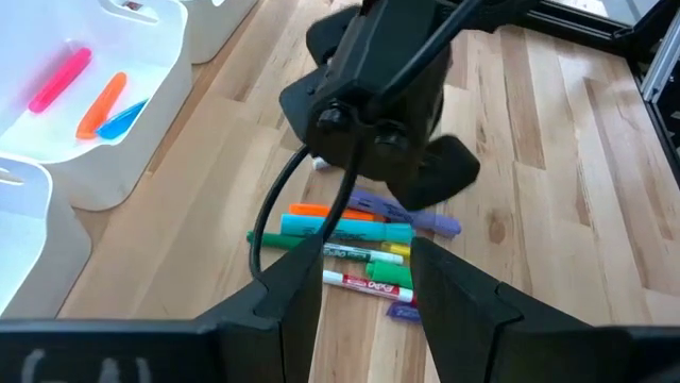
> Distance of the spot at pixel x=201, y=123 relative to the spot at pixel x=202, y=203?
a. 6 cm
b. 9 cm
b
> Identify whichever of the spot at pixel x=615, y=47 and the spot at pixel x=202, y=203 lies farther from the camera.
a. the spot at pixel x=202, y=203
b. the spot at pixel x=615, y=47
b
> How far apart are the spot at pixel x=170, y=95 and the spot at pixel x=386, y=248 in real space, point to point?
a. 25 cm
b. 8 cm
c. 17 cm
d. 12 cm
a
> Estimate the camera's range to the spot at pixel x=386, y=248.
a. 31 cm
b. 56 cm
a
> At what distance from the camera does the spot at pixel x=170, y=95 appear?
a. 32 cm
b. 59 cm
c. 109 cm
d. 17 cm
a
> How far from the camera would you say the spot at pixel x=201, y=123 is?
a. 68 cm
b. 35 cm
b
